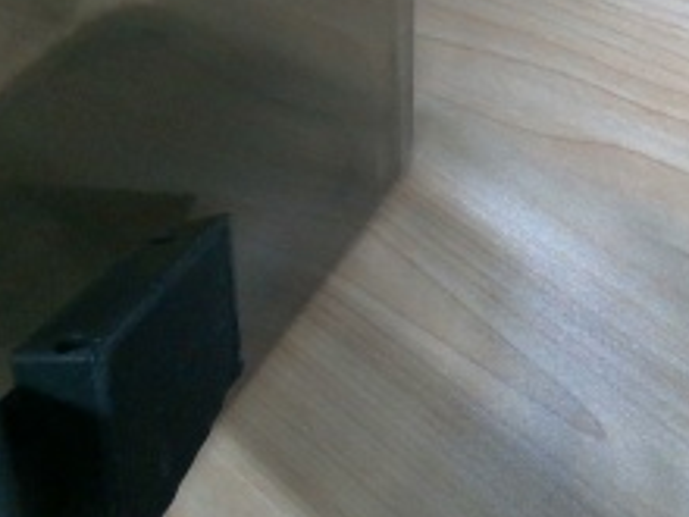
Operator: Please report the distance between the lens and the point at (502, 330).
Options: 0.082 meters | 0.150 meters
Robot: 0.150 meters
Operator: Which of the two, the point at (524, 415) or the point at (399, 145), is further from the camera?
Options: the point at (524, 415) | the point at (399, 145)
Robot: the point at (399, 145)
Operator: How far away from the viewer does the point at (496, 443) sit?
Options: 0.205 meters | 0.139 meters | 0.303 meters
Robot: 0.139 meters
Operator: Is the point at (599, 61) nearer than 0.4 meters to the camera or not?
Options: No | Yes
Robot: Yes
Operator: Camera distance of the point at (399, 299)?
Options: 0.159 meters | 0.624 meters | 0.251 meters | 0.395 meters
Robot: 0.159 meters
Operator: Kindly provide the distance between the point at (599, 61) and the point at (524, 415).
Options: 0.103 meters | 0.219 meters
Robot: 0.103 meters
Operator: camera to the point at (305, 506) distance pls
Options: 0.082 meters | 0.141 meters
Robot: 0.141 meters
